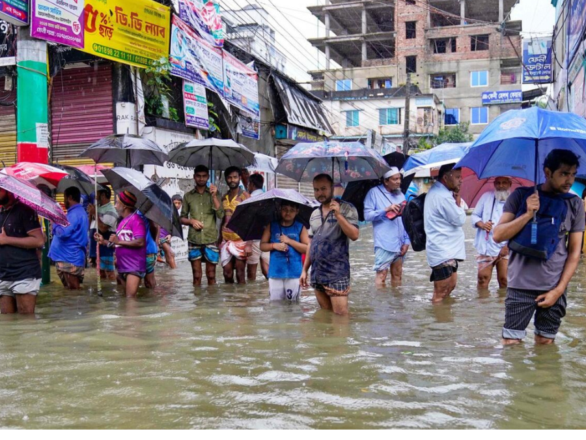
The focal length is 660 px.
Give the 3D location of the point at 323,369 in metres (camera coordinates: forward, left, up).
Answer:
(4.84, -0.23, -1.10)

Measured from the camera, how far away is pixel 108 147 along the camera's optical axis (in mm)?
10106

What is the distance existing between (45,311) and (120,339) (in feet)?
6.89

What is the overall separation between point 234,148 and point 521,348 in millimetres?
6067

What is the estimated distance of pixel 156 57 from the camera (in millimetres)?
13434

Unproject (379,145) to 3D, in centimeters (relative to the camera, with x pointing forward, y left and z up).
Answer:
(3119, -408, 351)

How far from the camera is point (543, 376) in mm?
4492

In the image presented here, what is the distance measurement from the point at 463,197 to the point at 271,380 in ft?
17.5

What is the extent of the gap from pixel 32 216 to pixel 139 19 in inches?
285

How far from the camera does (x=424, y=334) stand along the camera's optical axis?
623cm

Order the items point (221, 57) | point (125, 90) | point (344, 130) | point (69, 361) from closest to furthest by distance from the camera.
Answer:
point (69, 361)
point (125, 90)
point (221, 57)
point (344, 130)

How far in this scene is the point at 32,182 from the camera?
741 centimetres

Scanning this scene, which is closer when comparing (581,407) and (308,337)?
(581,407)

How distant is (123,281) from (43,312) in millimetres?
2209

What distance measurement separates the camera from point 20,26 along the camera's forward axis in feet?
32.2

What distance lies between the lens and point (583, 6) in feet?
49.0

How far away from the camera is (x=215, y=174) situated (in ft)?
53.5

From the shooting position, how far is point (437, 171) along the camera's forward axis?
7.38 m

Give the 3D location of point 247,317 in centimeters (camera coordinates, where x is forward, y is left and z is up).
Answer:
(709, 49, -104)

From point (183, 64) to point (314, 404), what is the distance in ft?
37.8

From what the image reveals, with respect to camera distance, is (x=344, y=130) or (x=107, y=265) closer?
(x=107, y=265)

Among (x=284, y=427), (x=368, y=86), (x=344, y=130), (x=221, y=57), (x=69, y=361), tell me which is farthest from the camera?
(x=368, y=86)

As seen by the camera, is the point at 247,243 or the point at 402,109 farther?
the point at 402,109
